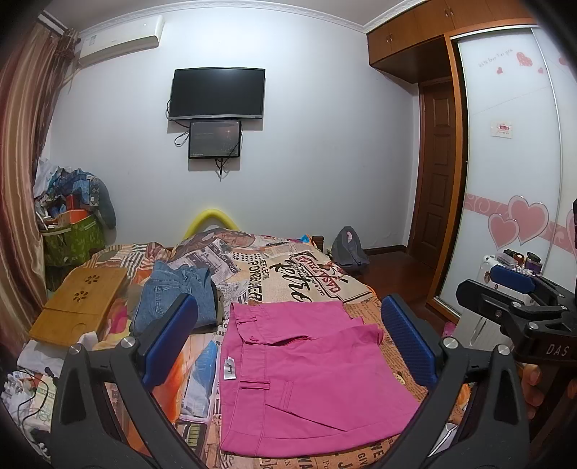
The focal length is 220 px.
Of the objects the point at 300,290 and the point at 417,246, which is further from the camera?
the point at 417,246

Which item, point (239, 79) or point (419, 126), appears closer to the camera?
point (239, 79)

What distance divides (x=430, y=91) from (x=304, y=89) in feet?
4.693

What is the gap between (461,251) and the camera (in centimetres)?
111.1

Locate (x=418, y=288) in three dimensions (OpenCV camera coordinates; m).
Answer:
(1.138, 0.487, 1.663)

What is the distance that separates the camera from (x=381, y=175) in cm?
208.6

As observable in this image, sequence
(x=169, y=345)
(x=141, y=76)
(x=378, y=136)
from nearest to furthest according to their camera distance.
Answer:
(x=169, y=345) → (x=141, y=76) → (x=378, y=136)

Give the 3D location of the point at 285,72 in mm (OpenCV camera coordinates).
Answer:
(-35, -1344, 1512)

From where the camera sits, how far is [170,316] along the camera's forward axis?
0.281ft

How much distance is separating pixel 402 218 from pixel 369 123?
1.158 metres

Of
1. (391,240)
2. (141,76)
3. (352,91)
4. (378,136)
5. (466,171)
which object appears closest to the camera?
(466,171)

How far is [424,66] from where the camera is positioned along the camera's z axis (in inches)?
52.53

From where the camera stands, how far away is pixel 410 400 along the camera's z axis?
238 mm

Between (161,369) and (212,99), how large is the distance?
1.759 meters

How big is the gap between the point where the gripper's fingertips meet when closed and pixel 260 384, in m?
0.248

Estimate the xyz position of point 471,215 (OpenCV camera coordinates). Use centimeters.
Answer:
(112.9, -10.5, 102.2)

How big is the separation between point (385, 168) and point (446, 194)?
2.300 feet

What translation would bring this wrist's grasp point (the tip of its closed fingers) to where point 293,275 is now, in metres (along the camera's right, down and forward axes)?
(0.015, 0.105, 0.586)

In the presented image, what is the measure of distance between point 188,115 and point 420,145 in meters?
2.303

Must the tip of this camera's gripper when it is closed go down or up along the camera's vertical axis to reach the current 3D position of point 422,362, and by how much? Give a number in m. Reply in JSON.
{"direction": "down", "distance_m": 0.017}

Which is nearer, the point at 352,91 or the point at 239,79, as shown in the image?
the point at 239,79

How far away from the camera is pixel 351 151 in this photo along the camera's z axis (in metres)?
1.907

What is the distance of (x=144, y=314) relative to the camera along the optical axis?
44.3cm

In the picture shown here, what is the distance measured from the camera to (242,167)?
5.494 feet

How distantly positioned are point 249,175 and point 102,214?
1.272 metres

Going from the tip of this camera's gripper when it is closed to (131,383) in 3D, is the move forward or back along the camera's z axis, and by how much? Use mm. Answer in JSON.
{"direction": "back", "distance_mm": 87}

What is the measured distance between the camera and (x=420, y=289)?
164.0cm
